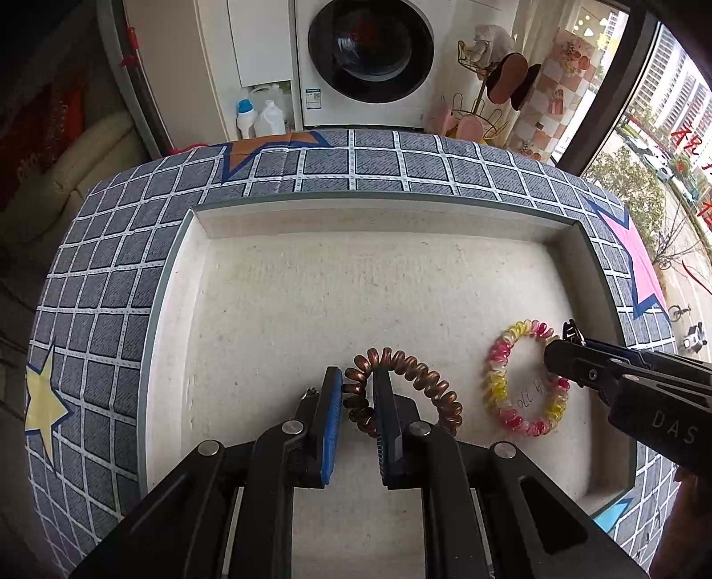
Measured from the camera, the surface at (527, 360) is 146 mm away.
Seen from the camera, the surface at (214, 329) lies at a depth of 150 mm.
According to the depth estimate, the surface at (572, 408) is 134 mm from the camera.
